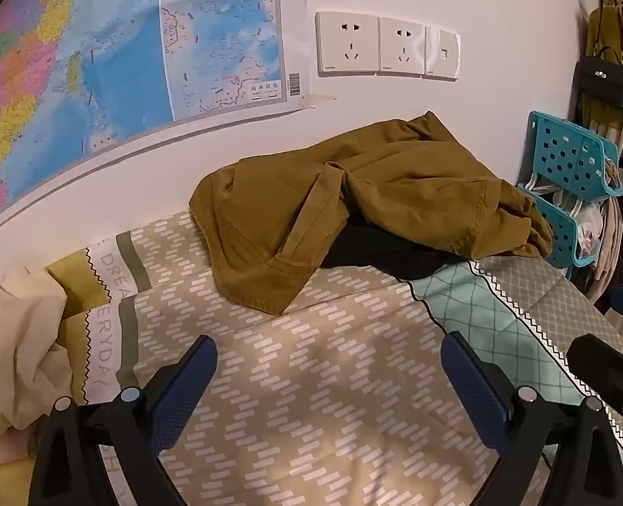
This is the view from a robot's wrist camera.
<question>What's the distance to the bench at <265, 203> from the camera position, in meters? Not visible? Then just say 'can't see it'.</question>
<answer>can't see it</answer>
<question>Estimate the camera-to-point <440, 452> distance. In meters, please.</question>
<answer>~0.144 m</answer>
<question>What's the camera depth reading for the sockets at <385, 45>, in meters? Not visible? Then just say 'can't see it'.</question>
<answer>~0.297 m</answer>
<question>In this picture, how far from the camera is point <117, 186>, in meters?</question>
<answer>~0.276 m</answer>
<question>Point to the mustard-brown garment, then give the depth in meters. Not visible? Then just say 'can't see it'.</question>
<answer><363, 191>, 0.243 m</answer>
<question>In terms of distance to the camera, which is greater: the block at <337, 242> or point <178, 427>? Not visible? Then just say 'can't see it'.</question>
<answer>can't see it</answer>
